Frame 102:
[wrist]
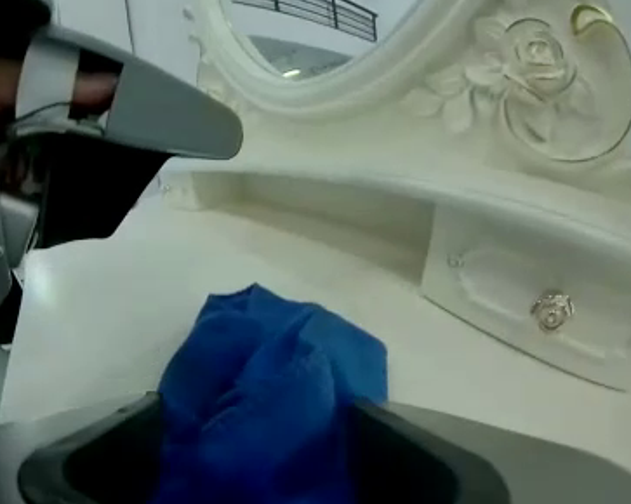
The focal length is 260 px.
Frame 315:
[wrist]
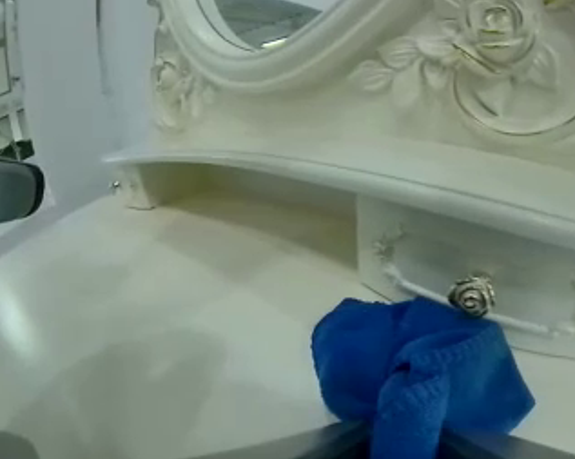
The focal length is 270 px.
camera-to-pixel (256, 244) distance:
276 mm
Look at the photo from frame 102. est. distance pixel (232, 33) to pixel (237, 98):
133 mm
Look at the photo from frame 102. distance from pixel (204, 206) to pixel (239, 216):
133 mm
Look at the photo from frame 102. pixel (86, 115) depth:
58 mm
